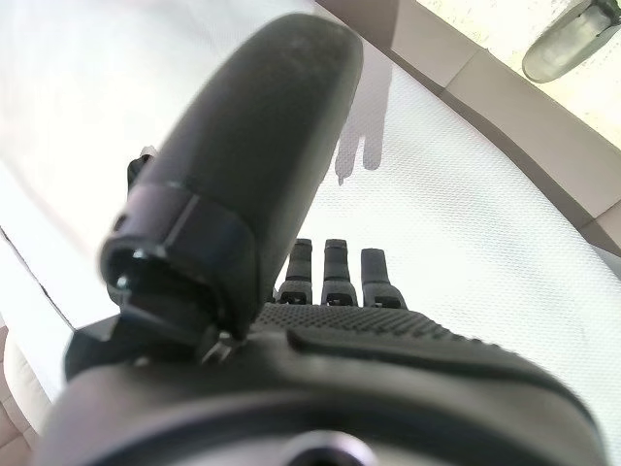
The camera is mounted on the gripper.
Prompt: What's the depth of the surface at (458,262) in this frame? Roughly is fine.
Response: 26 centimeters

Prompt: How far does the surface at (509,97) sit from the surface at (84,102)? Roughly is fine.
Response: 53 centimeters

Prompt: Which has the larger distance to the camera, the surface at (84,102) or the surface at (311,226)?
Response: the surface at (84,102)

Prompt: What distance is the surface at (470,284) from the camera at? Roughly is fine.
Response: 26 centimeters

